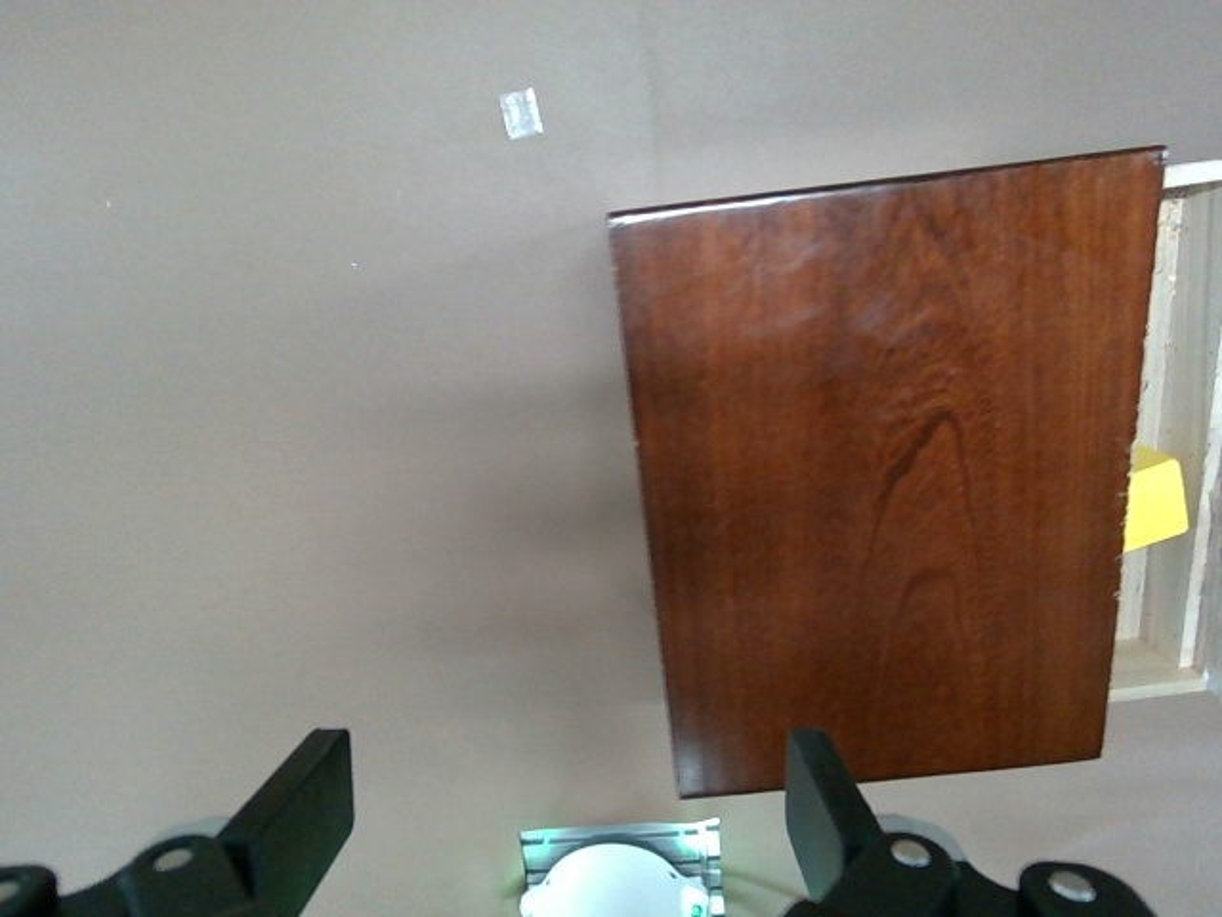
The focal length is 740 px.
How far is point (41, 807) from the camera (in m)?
0.720
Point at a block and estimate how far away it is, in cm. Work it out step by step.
Pixel: (1156, 497)
Edges: (1155, 543), (1162, 454)
Span in pixels = sqrt((1162 - 1155)**2 + (543 - 454)**2) = 89 px
Real span ~ 5.4 cm
Depth = focal length * real span / span in pixels = 740 * 5.4 / 89 = 44.9 cm
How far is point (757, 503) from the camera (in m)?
0.388
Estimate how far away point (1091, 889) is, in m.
0.093
